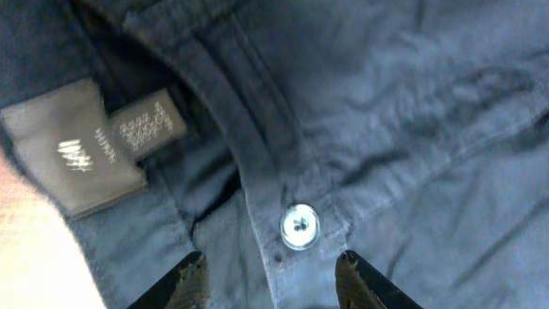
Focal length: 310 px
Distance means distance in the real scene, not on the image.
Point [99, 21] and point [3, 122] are 0.044m apart.
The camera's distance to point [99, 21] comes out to 0.102m.
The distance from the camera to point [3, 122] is 0.095m.
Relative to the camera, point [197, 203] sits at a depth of 0.121m.
